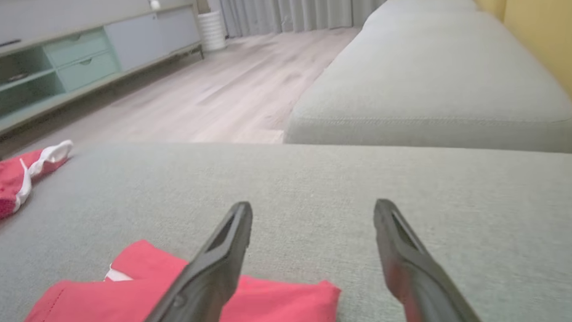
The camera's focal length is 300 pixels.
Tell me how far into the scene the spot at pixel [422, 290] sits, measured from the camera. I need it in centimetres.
6.8 cm
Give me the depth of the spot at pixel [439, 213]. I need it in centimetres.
26.5 cm
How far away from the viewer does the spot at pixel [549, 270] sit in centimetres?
19.8 cm
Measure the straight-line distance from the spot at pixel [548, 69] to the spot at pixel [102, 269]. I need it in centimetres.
97.5 cm
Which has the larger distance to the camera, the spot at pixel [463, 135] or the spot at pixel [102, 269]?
The spot at pixel [463, 135]
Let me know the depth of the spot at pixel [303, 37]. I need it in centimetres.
340.6 cm
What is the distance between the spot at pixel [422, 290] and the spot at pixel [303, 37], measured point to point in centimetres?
361.1 cm
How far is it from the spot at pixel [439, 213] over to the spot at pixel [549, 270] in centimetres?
9.0 cm
